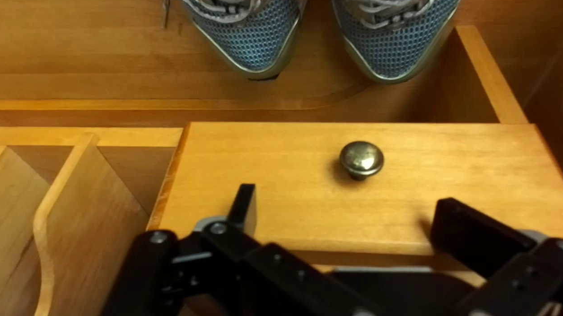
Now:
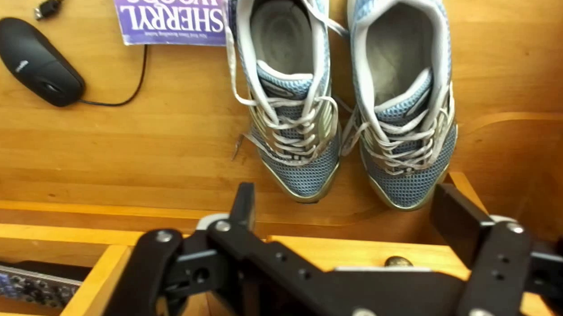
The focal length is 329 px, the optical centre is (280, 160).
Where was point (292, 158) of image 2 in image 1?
[226, 11]
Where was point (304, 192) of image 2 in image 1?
[253, 65]
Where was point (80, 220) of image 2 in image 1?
[5, 119]
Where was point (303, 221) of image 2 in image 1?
[269, 106]
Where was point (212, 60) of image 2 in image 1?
out of view
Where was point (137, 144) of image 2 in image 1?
[32, 11]
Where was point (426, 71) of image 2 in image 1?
out of view
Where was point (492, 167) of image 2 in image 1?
[517, 15]
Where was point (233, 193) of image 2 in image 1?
[178, 76]
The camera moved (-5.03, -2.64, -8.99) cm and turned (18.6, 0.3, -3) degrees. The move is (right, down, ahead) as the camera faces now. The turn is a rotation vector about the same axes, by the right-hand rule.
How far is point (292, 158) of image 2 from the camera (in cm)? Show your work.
Match in image 1: (226, 11)
Lens distortion: small
With the camera's turn undone = (226, 11) rotated by (-18.6, -0.3, 3) degrees = (233, 124)
Shift in x = 233 - 292 = -59 px
Pixels from centre = 233 - 280 = -47 px
Depth = (focal length · move right - pixels from centre · move ahead) / shift = (329 · (-5.03) - (-47) · (-8.99)) / (-59) = (-1654.87 - 422.53) / (-59) = -2077.4 / (-59) = 35.2 cm
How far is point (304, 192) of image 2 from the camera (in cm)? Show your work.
Match in image 1: (253, 65)
Lens distortion: small
With the camera's turn undone = (253, 65) rotated by (-18.6, -0.3, 3) degrees = (254, 173)
Shift in x = 254 - 304 = -50 px
Pixels from centre = 254 - 280 = -26 px
Depth = (focal length · move right - pixels from centre · move ahead) / shift = (329 · (-5.03) - (-26) · (-8.99)) / (-50) = (-1654.87 - 233.74) / (-50) = -1888.61 / (-50) = 37.8 cm
